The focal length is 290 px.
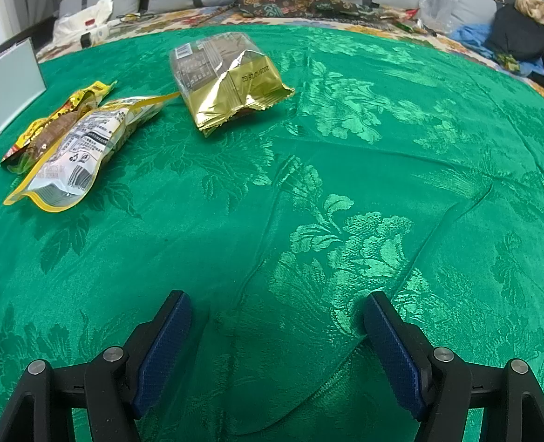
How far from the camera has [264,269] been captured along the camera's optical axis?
0.131 metres

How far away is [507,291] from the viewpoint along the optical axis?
116mm

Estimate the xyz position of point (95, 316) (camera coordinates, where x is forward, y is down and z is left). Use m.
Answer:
(0.115, 0.046, 0.085)

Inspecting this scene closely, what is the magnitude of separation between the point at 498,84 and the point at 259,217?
46.0 centimetres

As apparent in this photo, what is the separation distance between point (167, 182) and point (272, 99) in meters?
0.090

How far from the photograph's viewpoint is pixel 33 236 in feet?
0.471

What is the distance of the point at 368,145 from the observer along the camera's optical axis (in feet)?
0.619

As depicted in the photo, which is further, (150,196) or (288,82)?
(288,82)

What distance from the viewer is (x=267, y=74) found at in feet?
0.583

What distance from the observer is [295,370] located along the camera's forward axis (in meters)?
0.102

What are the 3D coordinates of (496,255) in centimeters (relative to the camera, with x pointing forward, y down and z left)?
(13.0, 2.0, -13.2)

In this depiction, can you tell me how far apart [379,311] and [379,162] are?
0.112 meters

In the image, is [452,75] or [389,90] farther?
[452,75]

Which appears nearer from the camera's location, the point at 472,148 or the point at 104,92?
the point at 472,148

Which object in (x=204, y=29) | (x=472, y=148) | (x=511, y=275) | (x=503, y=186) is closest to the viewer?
(x=511, y=275)

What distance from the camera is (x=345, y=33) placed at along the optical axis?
382mm

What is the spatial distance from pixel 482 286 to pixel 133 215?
0.197 meters

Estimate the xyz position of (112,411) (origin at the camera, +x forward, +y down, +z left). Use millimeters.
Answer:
(49, 45, 38)

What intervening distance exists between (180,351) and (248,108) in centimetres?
15.4

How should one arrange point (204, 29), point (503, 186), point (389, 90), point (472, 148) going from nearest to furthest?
point (503, 186)
point (472, 148)
point (389, 90)
point (204, 29)

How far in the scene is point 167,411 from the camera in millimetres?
90

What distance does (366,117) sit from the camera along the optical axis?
212 mm

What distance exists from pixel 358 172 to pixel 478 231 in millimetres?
85
